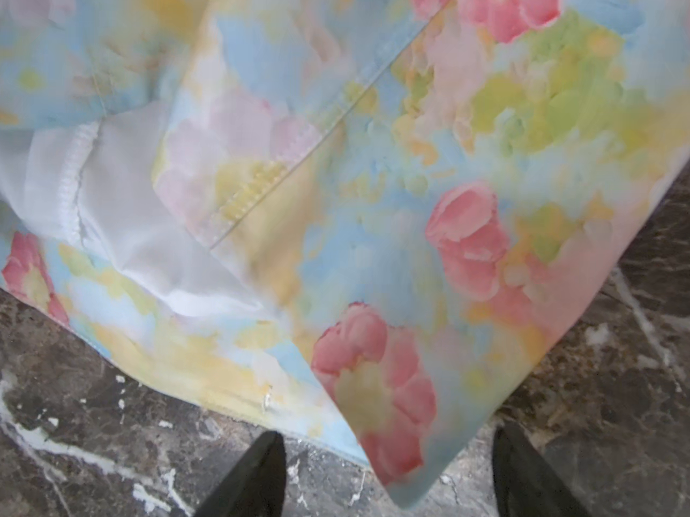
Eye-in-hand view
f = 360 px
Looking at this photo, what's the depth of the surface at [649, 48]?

It's roughly 4.1 in from the lens.

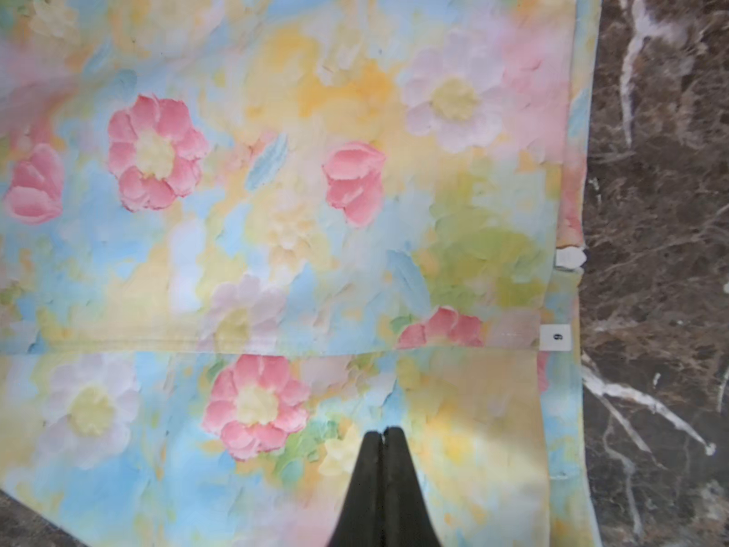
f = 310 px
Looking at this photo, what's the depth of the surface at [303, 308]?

It's roughly 5.7 in from the lens.

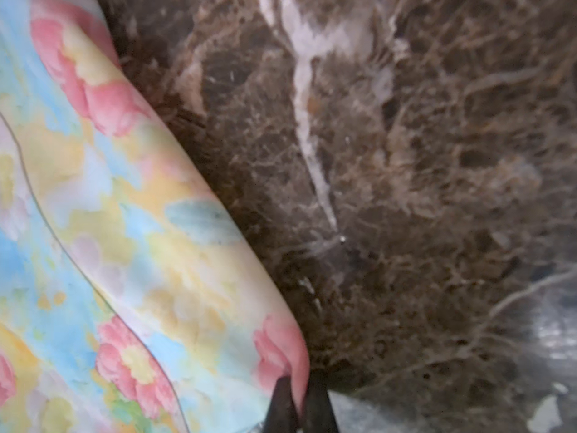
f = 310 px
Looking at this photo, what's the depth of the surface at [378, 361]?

It's roughly 3.5 in from the lens.

